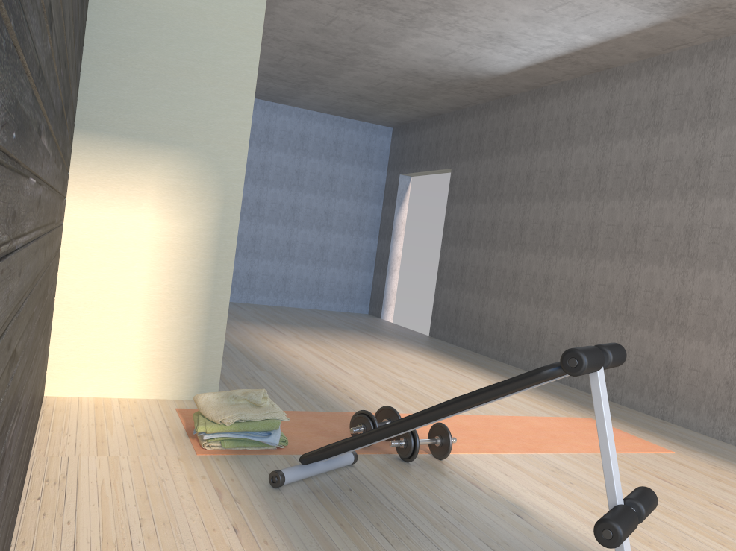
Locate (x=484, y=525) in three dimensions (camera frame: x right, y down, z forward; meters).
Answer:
(0.43, 0.92, 2.44)

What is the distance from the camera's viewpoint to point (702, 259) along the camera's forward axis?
15.3ft

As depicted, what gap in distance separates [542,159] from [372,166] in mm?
3633

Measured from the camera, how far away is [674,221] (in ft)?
16.1

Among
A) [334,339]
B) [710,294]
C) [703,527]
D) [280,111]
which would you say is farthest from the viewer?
[280,111]

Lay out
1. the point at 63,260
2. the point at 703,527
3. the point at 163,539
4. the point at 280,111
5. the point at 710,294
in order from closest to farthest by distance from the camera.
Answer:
the point at 163,539, the point at 703,527, the point at 63,260, the point at 710,294, the point at 280,111

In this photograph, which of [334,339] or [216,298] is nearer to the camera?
[216,298]

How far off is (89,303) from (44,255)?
1.64 metres

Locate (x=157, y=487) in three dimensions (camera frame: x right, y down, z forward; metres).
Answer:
(-0.76, 0.77, 2.40)

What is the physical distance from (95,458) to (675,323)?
398 cm

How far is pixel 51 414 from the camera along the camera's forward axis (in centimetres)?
309

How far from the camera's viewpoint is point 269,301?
9.21 metres

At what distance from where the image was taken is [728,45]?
464cm

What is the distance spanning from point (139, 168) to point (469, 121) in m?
5.06

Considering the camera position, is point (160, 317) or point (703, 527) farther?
point (160, 317)

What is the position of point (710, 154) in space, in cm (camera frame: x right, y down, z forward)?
(242, -85, 467)

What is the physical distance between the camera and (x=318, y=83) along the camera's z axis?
7.61 m

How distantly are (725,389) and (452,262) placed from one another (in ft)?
12.3

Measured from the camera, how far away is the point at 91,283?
134 inches

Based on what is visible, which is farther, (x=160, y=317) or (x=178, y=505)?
(x=160, y=317)

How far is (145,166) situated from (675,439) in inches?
143

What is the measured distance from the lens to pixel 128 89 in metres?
3.39

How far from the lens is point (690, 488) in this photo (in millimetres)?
3230
